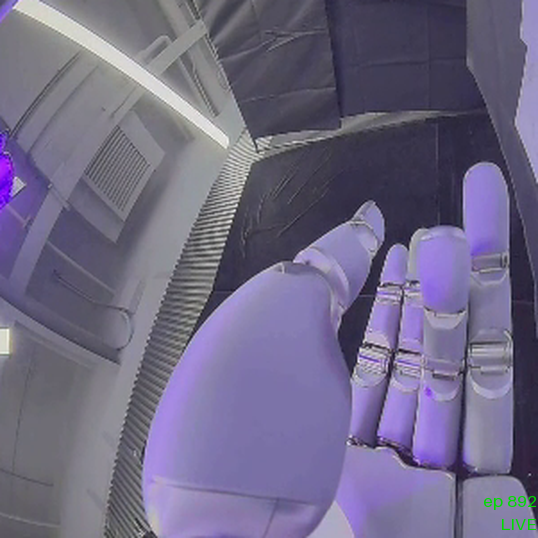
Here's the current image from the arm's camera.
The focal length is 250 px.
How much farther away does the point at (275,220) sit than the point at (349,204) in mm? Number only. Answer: 244
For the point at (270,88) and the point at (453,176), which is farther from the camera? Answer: point at (270,88)
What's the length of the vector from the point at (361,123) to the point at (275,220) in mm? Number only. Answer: 606
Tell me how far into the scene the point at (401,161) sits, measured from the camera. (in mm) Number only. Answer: 880
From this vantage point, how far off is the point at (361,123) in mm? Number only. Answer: 1140
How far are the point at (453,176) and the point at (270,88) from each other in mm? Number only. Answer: 949
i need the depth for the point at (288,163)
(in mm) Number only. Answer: 1359
